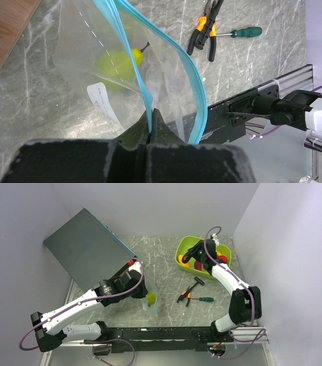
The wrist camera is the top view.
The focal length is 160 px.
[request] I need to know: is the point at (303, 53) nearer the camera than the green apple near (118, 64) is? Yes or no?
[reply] No.
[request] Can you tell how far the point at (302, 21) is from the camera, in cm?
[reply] Approximately 52.2 cm.
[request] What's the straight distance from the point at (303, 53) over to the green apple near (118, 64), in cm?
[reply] It's about 61.8 cm.
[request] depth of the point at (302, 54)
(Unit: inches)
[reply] The depth is 21.5 in.
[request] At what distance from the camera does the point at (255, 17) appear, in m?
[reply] It's about 0.445 m away.
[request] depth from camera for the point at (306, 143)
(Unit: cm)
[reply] Roughly 62.6 cm.
